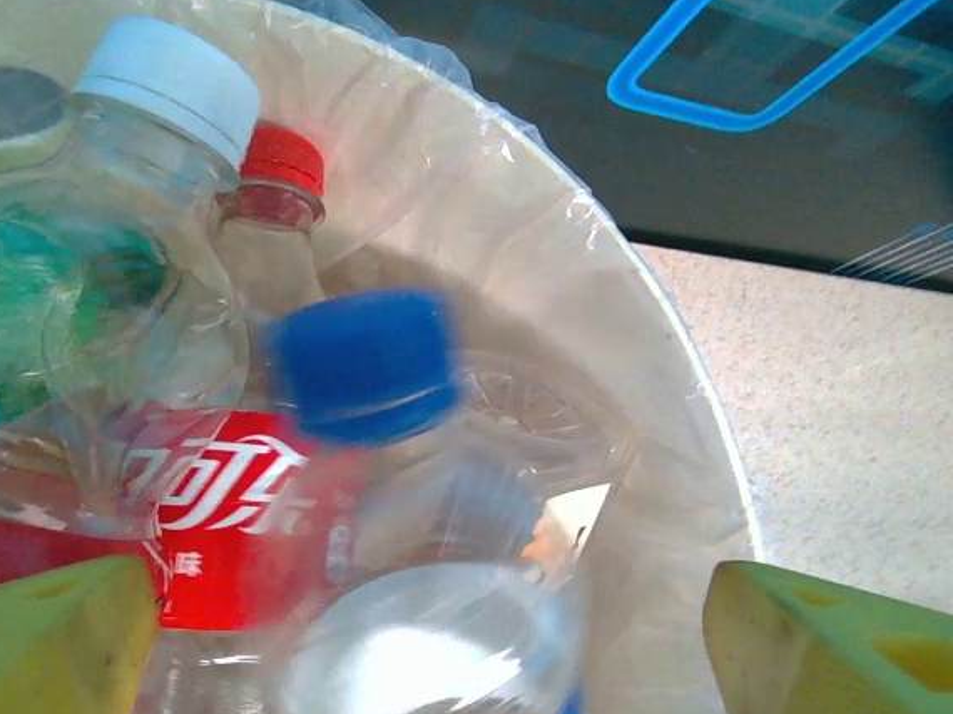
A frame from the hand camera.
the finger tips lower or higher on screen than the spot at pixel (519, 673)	higher
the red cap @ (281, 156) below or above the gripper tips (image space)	above
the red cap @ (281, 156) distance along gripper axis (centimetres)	11.1
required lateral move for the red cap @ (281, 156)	left
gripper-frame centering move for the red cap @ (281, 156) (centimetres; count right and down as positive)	(-4.0, -4.1)
